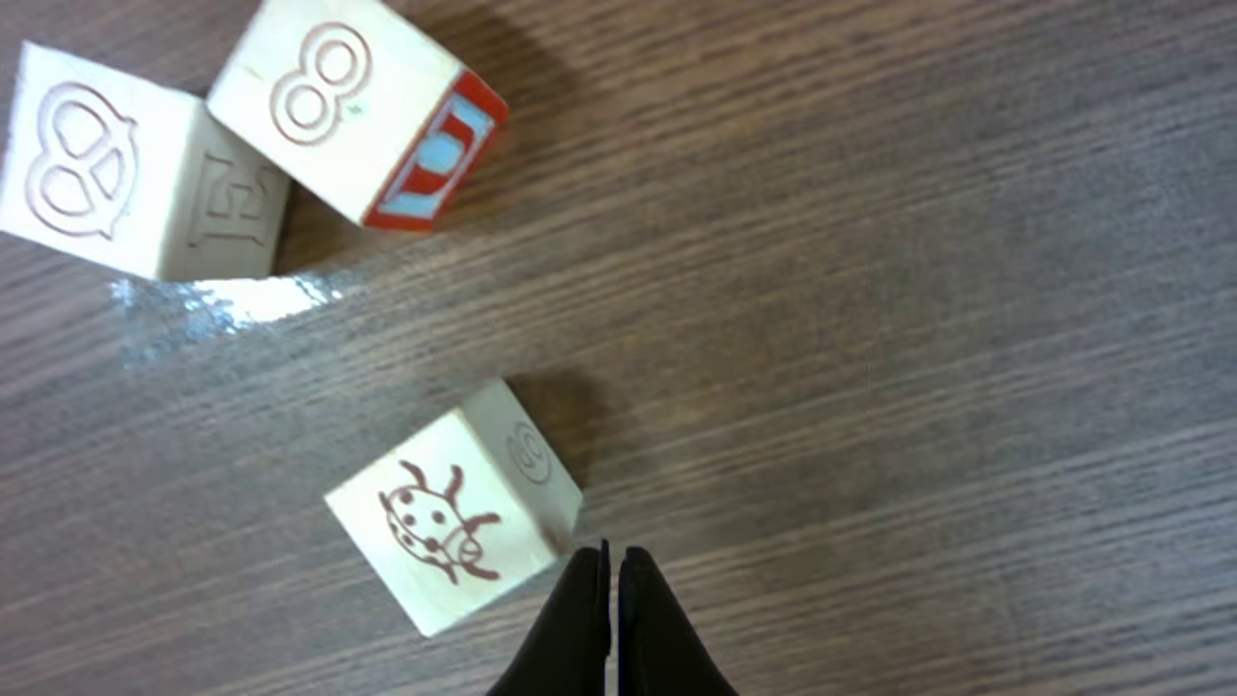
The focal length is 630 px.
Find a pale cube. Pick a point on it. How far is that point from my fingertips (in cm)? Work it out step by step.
Where the fingertips would meet: pixel (611, 577), depth: about 9.5 cm
Pale cube: pixel (457, 511), depth: about 10.0 cm
Forward = object depth - fingertip depth = 10.0 - 9.5 = 0.5 cm
Right of the fingertips: about -2.5 cm
Down from the fingertips: about -0.8 cm
Total distance = sqrt(forward^2 + right^2 + down^2) = sqrt(0.5^2 + (-2.5)^2 + (-0.8)^2) = 2.7 cm
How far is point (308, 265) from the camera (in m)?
0.13
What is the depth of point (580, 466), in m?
0.13
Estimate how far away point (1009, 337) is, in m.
0.12
